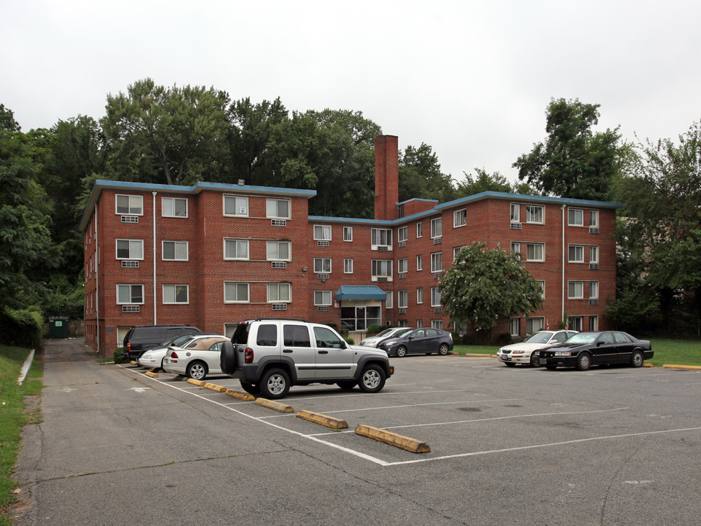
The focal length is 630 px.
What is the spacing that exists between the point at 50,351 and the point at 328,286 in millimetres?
20384

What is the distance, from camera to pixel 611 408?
13.0 metres

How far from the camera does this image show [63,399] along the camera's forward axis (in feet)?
52.9

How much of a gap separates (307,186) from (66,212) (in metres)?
25.4

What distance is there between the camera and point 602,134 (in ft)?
190

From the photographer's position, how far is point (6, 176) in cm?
2784

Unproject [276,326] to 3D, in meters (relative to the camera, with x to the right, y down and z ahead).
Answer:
(-1.72, 1.48, 14.63)

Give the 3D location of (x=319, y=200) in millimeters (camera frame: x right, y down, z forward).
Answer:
(-3265, -6552, 66248)

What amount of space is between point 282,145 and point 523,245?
91.5 ft

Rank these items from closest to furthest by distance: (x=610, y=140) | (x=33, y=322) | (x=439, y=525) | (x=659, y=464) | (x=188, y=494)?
(x=439, y=525) → (x=188, y=494) → (x=659, y=464) → (x=33, y=322) → (x=610, y=140)

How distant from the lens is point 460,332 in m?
42.9

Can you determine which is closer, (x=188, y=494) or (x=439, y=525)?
(x=439, y=525)

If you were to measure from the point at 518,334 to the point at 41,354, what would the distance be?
30.7 metres

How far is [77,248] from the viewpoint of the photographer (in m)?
63.4

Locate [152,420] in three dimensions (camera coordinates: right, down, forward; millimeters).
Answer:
(-3776, 3007, 11988)

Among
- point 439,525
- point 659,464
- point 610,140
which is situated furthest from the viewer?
point 610,140

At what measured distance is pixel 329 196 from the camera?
66902mm

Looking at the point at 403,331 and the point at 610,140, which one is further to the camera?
the point at 610,140

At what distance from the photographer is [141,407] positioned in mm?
14042

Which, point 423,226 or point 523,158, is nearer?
point 423,226

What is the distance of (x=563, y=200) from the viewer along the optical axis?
44.2 meters

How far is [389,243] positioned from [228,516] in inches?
1838

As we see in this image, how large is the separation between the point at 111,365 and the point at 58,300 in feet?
113
